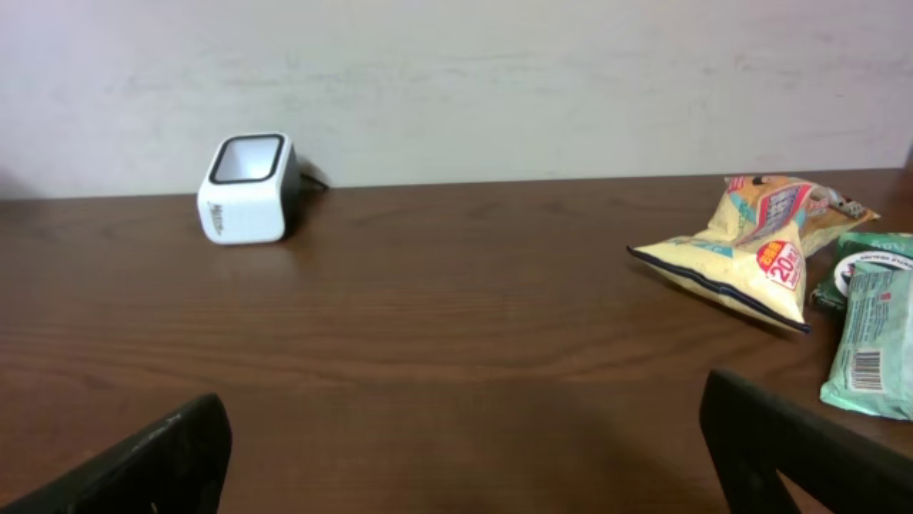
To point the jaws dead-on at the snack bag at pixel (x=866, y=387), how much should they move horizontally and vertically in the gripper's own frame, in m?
The alignment correction needed for the snack bag at pixel (x=866, y=387) in the gripper frame is 0.248 m to the right and 0.116 m down.

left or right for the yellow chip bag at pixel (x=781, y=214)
Right, judging by the image.

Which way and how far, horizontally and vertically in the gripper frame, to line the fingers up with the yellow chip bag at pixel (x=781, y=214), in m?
Move the gripper 0.268 m to the right and 0.055 m down.

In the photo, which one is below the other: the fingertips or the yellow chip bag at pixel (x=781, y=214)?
The fingertips appear below the yellow chip bag at pixel (x=781, y=214) in the photo.

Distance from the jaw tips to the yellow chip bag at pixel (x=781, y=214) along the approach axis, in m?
About 0.287 m.

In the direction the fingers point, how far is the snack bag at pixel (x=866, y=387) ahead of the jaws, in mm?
I'd say 148 mm.

